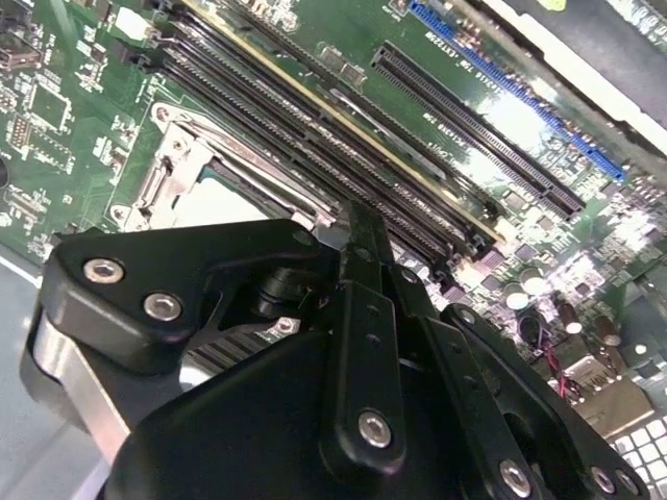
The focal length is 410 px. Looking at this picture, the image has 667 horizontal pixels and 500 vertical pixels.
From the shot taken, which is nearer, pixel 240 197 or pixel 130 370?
pixel 130 370

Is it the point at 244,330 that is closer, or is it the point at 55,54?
the point at 244,330

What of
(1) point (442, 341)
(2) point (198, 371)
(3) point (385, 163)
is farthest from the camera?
(2) point (198, 371)

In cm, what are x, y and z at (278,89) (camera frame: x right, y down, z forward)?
(-2.0, -5.9, 15.2)

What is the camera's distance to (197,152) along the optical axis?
0.166 meters

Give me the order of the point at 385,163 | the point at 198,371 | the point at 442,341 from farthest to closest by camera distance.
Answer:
the point at 198,371
the point at 385,163
the point at 442,341

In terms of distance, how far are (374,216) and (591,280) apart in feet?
0.306

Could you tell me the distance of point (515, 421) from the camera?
3.80 inches

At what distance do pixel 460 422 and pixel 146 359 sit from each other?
0.055 meters

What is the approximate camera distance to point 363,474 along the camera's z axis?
58 millimetres

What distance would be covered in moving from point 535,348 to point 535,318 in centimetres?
1.3

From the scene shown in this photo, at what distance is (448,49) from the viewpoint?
0.138 metres

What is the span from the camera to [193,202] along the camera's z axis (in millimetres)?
176

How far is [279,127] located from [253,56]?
0.026 m

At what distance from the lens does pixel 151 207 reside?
0.599ft

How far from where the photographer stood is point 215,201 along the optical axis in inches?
6.82

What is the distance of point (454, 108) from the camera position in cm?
13.7

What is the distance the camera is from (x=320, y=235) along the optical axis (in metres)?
0.132

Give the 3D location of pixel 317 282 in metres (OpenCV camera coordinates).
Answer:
(-0.004, 0.009, 0.111)

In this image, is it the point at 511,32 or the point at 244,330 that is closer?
the point at 511,32

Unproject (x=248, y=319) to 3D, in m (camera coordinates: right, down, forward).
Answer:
(-0.021, 0.018, 0.104)
